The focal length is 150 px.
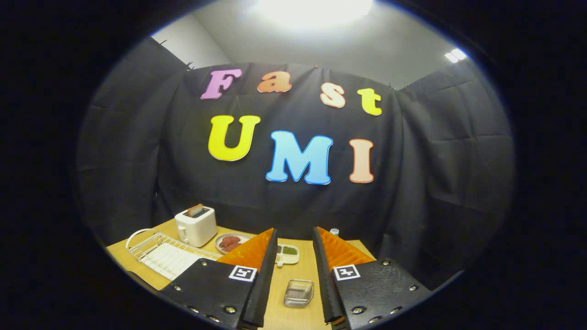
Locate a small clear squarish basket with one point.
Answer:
(298, 292)

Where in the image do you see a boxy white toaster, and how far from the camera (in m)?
[196,225], 0.477 m

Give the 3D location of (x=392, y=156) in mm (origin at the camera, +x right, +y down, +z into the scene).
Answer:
(639, -112, 859)

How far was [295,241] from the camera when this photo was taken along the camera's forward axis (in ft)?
2.48

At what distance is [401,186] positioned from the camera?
0.81 meters

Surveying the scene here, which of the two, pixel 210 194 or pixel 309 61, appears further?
pixel 309 61

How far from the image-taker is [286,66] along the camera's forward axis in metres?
0.83

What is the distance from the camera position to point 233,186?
765 mm

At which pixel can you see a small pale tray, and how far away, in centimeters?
(289, 253), 59.9 centimeters

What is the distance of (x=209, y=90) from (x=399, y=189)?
149.7cm

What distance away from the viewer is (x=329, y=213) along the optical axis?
809 mm

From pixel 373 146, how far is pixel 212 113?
3.422 ft

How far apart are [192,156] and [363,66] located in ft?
5.11

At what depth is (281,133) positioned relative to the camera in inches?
31.37

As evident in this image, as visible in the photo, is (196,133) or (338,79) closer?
(196,133)

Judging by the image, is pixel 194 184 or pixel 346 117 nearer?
pixel 194 184

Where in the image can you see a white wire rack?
[160, 254]

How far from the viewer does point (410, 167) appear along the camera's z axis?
0.77 metres

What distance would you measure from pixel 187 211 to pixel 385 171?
114.3 centimetres

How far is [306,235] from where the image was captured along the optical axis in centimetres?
79.3

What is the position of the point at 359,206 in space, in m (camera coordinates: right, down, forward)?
(0.373, 0.248, 0.828)
